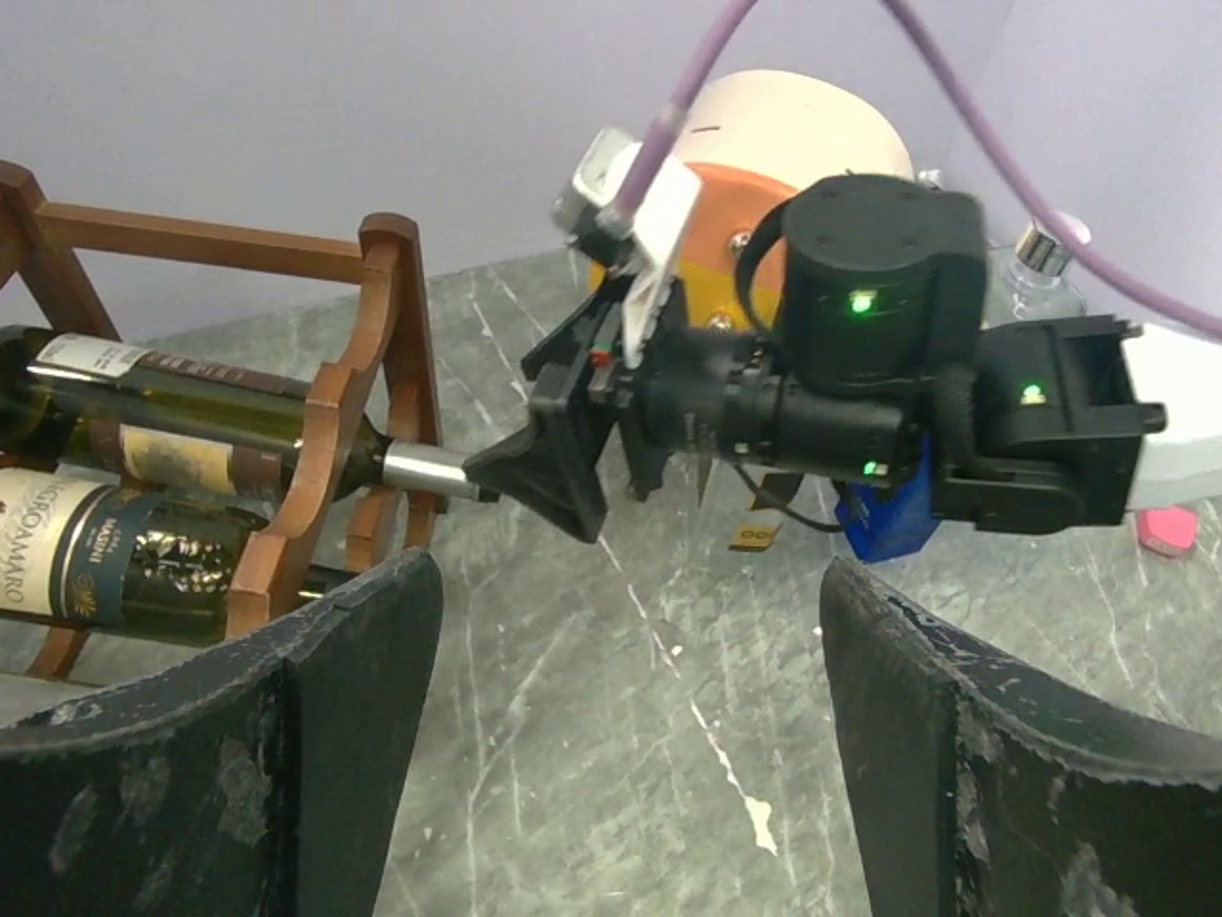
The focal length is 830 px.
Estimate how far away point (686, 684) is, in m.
0.592
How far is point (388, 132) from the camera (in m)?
0.696
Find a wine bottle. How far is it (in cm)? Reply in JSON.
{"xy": [25, 545], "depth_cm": 38.4}
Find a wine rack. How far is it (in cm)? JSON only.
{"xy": [20, 234], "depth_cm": 44.1}
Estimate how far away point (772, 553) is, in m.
0.669
